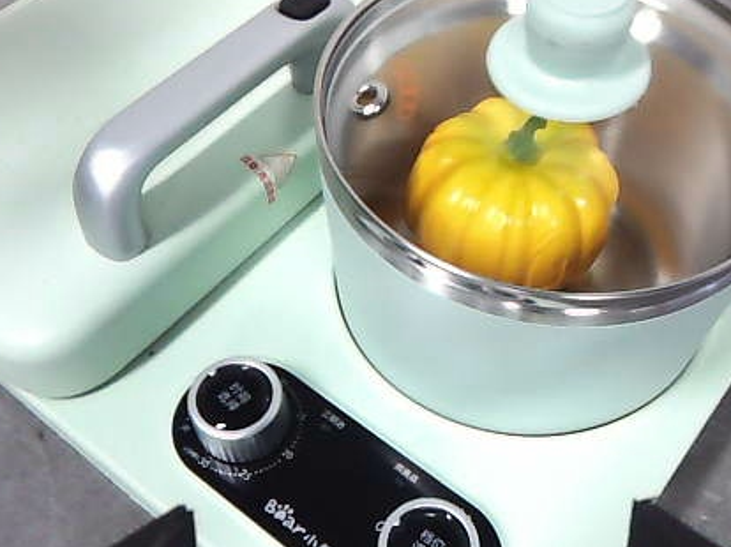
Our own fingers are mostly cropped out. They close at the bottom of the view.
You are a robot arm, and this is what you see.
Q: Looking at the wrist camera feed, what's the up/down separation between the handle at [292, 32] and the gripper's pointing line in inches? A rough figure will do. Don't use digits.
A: up: three inches
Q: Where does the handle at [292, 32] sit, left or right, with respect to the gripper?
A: left
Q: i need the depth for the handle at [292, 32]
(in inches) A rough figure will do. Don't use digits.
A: twelve inches
